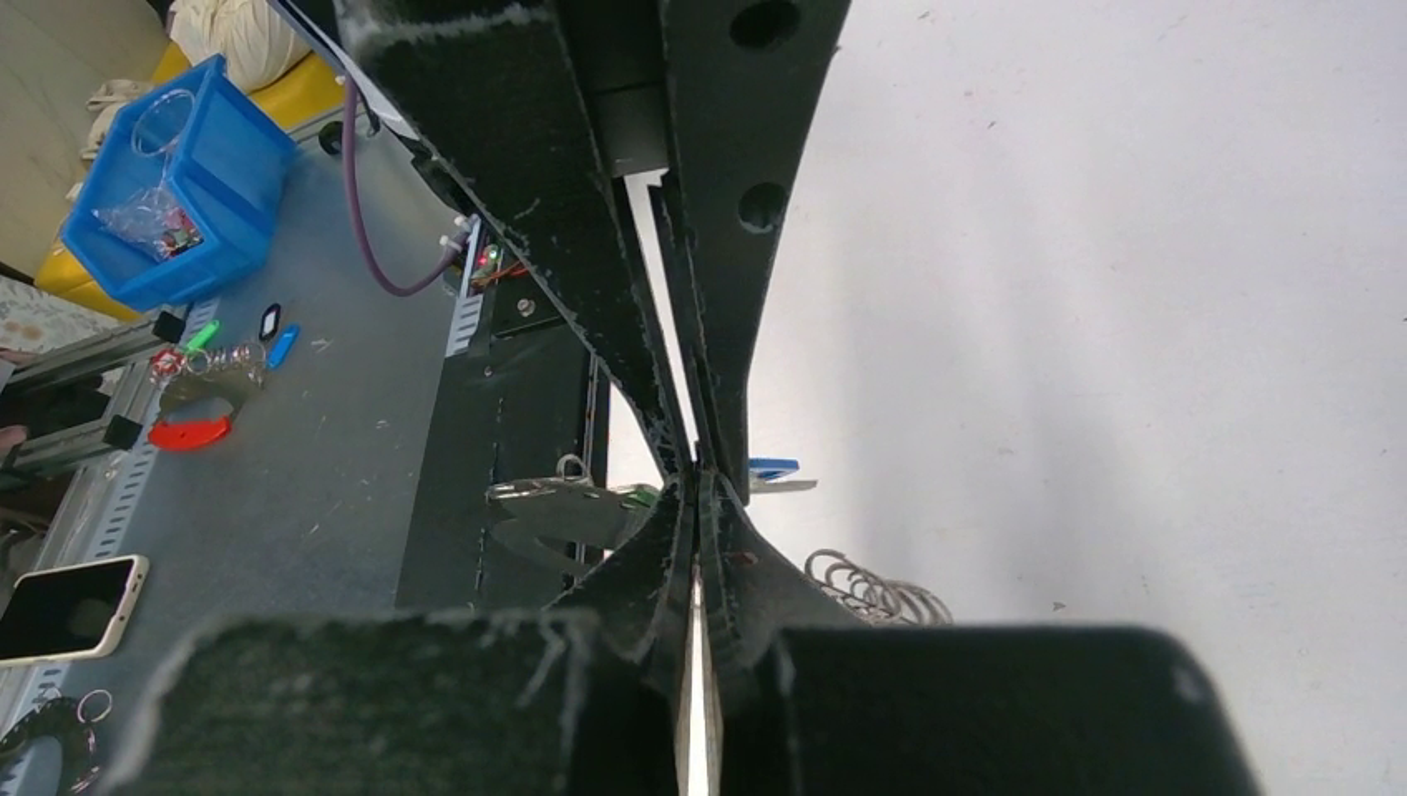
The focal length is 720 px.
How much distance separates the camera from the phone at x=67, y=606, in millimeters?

590 mm

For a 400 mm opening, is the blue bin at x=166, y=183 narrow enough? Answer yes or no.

Yes

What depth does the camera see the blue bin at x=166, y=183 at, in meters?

0.678 m

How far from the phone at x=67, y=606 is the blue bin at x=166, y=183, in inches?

15.4 in

